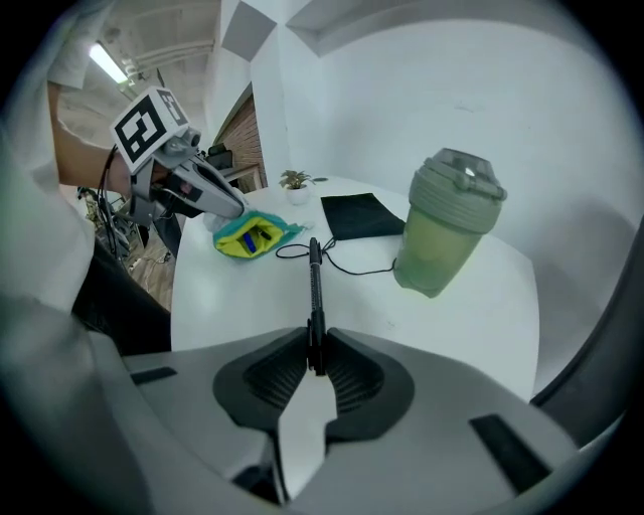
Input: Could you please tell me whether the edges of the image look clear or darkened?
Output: The edges and corners are darkened, with a round fisheye-style border.
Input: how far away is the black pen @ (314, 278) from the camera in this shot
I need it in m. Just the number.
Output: 0.143
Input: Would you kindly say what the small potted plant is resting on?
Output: The small potted plant is on the white table.
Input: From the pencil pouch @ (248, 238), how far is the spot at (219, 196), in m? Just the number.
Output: 0.075
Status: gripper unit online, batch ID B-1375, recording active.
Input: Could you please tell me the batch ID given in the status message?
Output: B-1375
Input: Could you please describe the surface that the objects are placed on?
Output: They are on a smooth white tabletop with a rounded edge.
